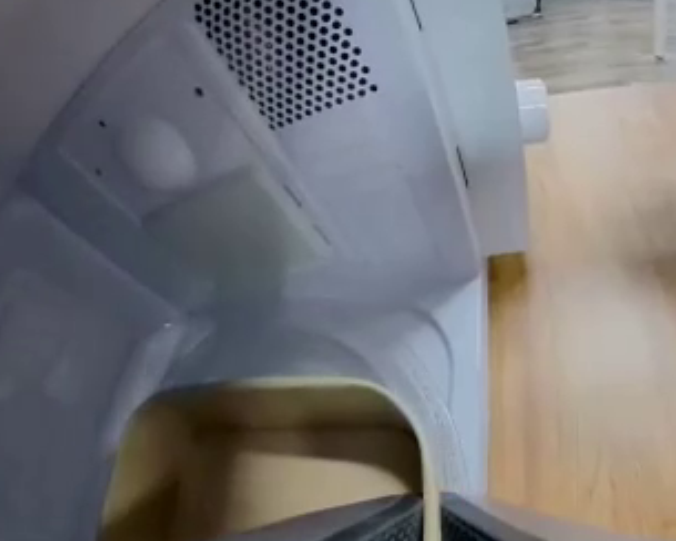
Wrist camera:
* **range delta point (x=120, y=320) minus the food container located at (x=253, y=468) (inches):** 4.7
* **depth of point (x=185, y=111) (inches):** 5.8
* **range to point (x=289, y=475) (inches):** 5.6
* **foreground pick, point (x=244, y=231) vs point (x=380, y=488):** point (x=380, y=488)
* **point (x=142, y=457) range from camera (inches):** 6.1
* **point (x=637, y=89) depth (from camera) (inches):** 11.1
